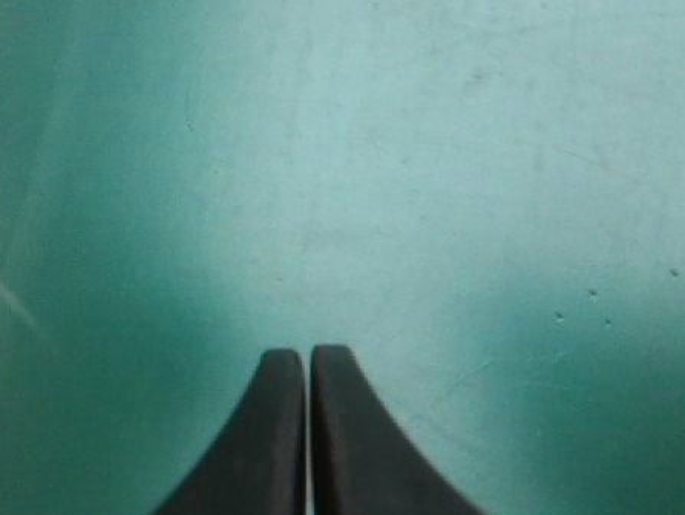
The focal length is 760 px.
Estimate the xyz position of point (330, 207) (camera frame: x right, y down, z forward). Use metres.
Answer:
(-0.004, -0.016, 0.235)

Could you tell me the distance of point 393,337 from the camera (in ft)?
0.789

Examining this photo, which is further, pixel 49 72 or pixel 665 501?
pixel 665 501

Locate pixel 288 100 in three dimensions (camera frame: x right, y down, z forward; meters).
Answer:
(-0.017, -0.049, 0.232)

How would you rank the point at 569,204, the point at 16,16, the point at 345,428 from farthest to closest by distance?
the point at 569,204 → the point at 16,16 → the point at 345,428

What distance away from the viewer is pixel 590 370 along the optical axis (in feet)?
0.844

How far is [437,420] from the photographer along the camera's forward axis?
24.5 centimetres

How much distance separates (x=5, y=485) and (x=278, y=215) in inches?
4.22

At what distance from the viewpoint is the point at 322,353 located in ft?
0.380

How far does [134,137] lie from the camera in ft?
0.720

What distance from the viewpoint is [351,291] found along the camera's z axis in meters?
0.237

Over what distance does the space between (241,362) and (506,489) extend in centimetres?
9.5

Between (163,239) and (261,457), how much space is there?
14.6cm

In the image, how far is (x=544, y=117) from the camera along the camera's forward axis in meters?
0.255

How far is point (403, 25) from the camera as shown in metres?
0.242

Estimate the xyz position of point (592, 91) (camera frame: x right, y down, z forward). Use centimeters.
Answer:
(8.4, -5.6, 25.9)

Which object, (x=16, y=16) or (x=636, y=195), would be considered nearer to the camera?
(x=16, y=16)

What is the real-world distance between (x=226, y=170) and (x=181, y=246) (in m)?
0.026

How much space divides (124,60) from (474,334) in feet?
0.453

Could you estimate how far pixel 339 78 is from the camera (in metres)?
0.236

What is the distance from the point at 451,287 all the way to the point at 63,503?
13.1 cm

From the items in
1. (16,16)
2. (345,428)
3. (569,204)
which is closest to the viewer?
(345,428)
